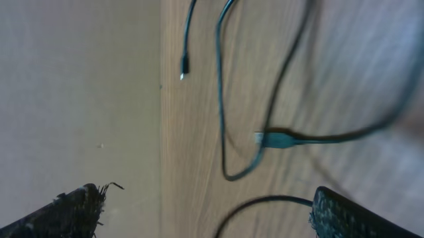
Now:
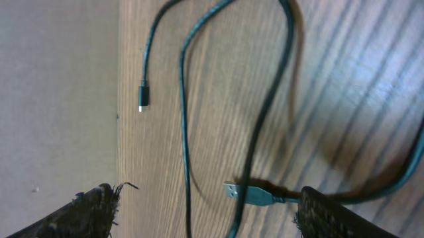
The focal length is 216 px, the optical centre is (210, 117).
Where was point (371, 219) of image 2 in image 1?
[374, 152]
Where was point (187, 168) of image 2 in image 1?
[222, 125]
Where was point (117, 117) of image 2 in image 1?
[160, 87]
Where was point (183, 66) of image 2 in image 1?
[219, 36]
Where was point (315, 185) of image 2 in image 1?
[329, 128]
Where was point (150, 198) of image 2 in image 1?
[190, 155]
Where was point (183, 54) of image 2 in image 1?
[219, 25]
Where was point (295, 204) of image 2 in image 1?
[313, 145]
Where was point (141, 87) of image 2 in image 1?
[182, 58]
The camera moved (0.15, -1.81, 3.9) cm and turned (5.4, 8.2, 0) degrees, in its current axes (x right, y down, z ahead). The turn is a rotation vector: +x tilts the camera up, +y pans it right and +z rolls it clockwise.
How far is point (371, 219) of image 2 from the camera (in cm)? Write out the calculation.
Match in image 1: (374, 152)
Lens distortion: small
With the camera's turn undone = (374, 152) rotated by (-5.4, -8.2, 0) degrees = (332, 169)
Parallax in y = 169 - 219 = -50 px
Pixels from centre = 169 - 117 = 52 px
Depth = (focal length × move down - pixels from centre × move ahead) / parallax = (216 × (-1.81) - 52 × 3.9) / (-50) = (-390.96 - 202.8) / (-50) = -593.76 / (-50) = 11.9 cm
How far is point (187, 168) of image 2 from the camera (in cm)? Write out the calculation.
Match in image 1: (222, 125)
Lens distortion: small
With the camera's turn undone = (222, 125) rotated by (-5.4, -8.2, 0) degrees = (191, 146)
Parallax in y = 146 - 168 = -22 px
Pixels from centre = 146 - 117 = 29 px
Depth = (focal length × move down - pixels from centre × move ahead) / parallax = (216 × (-1.81) - 29 × 3.9) / (-22) = (-390.96 - 113.1) / (-22) = -504.06 / (-22) = 22.9 cm
